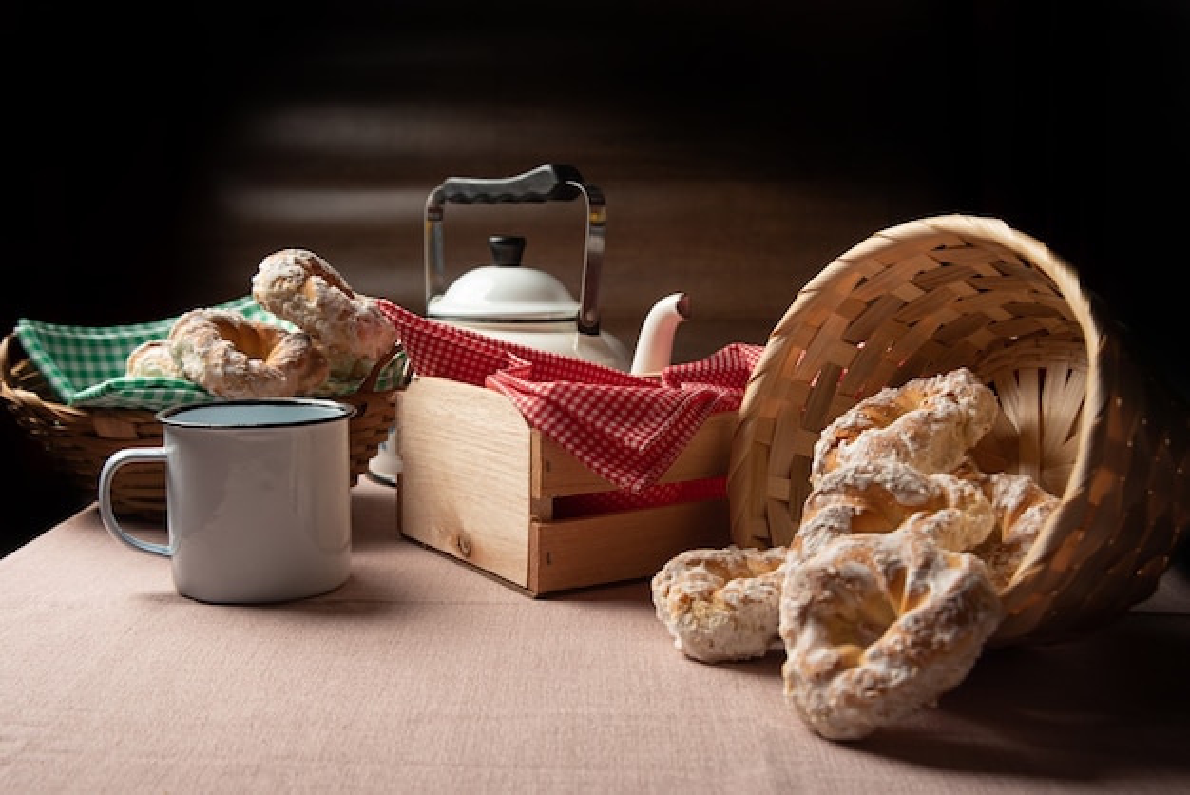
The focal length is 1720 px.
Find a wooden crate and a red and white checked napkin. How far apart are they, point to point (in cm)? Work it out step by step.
Wooden crate: at (523, 484), depth ~ 92.0 cm
Red and white checked napkin: at (586, 396), depth ~ 90.8 cm
Offset across the image ~ 5.7 cm
Depth offset = 92.0 - 90.8 = 1.2 cm
Distance = sqrt(offset across the image**2 + depth offset**2) = sqrt(5.7**2 + 1.2**2) = 5.8 cm
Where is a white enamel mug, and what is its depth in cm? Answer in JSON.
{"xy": [249, 499], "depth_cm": 88.7}
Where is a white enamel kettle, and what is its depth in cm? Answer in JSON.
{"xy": [533, 290], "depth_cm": 109.8}
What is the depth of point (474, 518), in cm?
96.5
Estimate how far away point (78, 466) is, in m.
1.04
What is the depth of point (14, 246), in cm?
129.2
